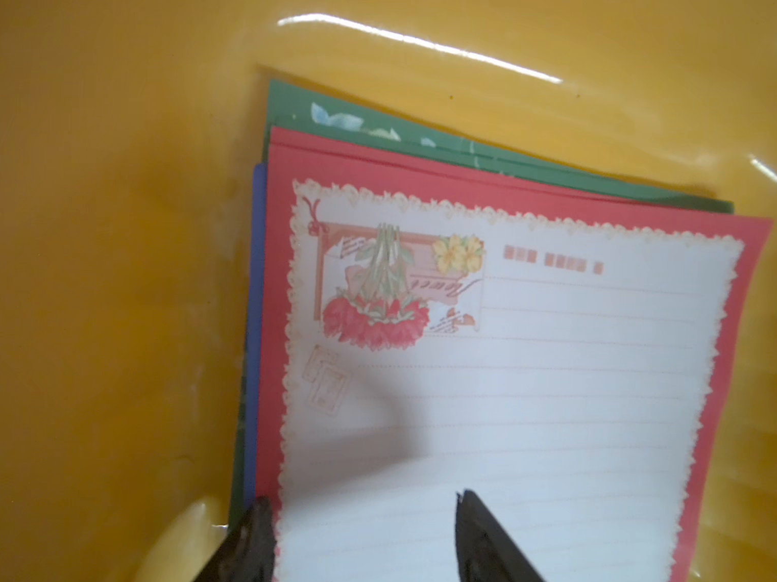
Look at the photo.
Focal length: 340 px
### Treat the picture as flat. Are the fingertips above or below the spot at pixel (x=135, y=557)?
above

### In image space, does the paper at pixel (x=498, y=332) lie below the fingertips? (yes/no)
no

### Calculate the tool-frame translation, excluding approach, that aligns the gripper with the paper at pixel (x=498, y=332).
4.2 centimetres right / 3.4 centimetres up

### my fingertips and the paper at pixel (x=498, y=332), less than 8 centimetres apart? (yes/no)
yes

